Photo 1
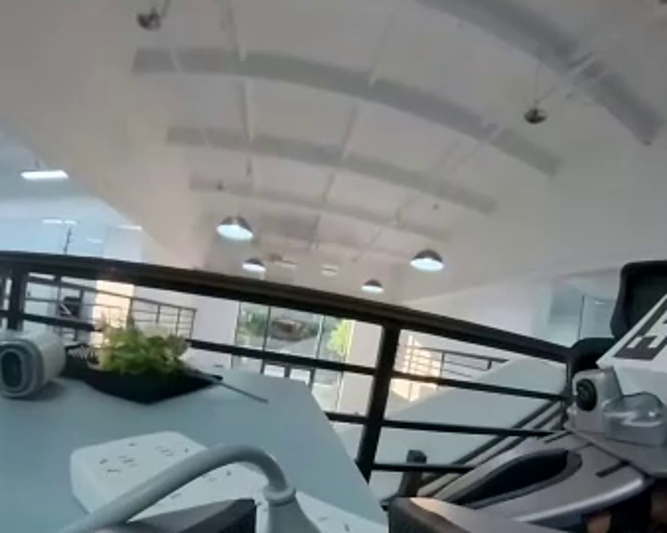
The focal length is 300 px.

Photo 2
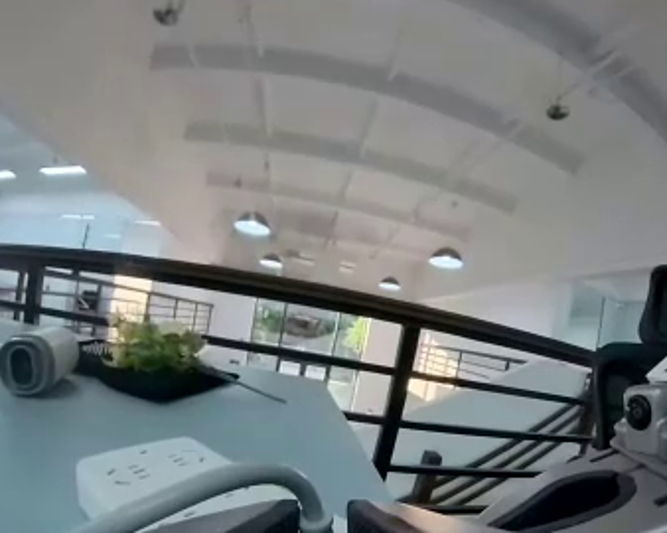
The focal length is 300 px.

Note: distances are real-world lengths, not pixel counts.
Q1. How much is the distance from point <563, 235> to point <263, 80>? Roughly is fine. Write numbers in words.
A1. Four hundred fifty-five centimetres.

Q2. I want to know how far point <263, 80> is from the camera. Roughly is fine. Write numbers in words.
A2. Three hundred fifty-seven centimetres.

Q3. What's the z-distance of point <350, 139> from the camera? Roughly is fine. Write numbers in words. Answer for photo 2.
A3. Four hundred fifty-six centimetres.

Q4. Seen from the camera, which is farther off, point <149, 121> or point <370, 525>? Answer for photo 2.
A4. Point <149, 121>.

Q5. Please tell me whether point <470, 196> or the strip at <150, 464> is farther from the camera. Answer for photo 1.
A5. Point <470, 196>.

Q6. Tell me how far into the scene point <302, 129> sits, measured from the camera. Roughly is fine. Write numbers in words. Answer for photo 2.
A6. Four hundred forty-nine centimetres.

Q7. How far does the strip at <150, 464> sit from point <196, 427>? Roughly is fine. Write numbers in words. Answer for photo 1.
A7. Sixteen centimetres.

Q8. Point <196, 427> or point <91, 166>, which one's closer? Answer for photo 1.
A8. Point <196, 427>.

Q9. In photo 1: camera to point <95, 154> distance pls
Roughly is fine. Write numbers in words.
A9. Two hundred ninety-seven centimetres.

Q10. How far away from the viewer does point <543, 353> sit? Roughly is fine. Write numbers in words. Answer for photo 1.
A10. One hundred thirteen centimetres.

